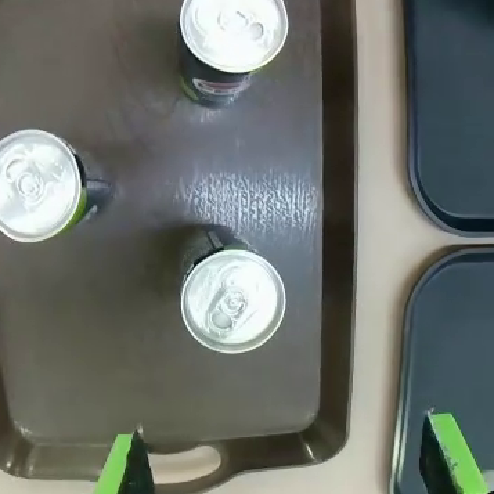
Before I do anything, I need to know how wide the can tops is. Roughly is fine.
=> 5 cm
